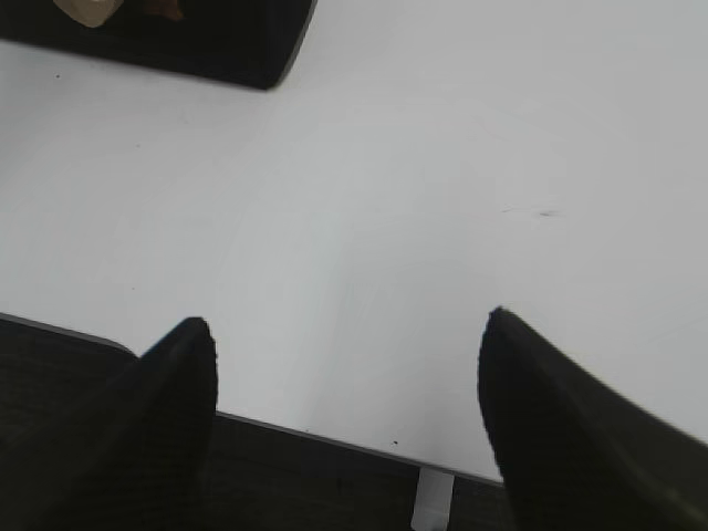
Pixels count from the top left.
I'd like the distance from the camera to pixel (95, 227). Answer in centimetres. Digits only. 36.0
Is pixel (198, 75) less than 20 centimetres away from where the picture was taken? no
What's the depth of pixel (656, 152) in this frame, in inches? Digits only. 16.3
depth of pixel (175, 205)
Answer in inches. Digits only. 14.6
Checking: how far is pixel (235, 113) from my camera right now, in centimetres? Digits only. 41.1
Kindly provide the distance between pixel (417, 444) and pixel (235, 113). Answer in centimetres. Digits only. 26.7
